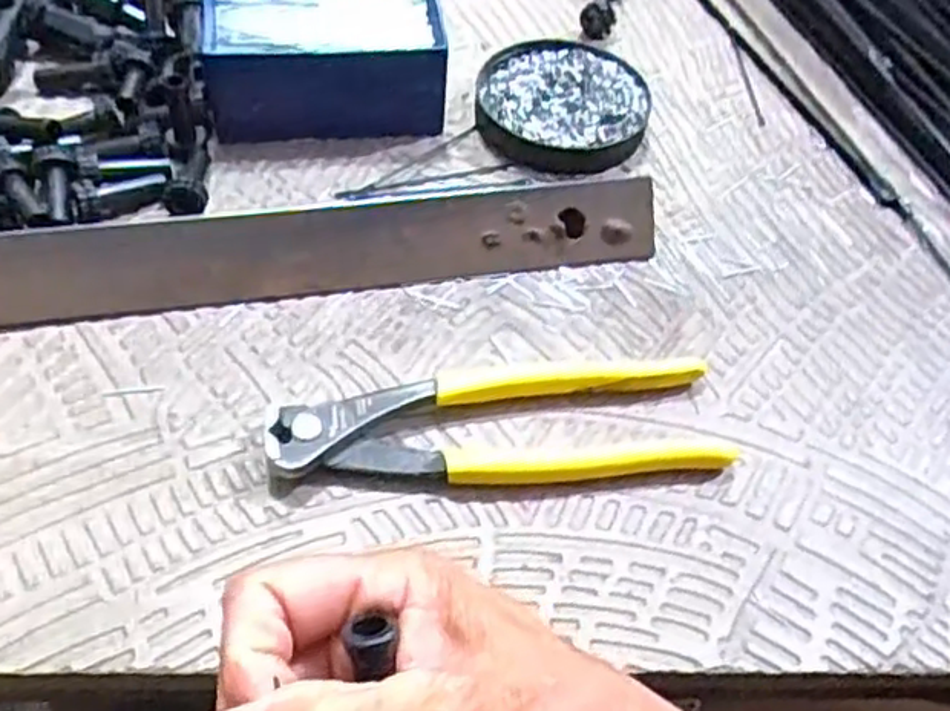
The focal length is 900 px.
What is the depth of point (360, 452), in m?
0.324
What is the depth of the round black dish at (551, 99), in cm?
45.0
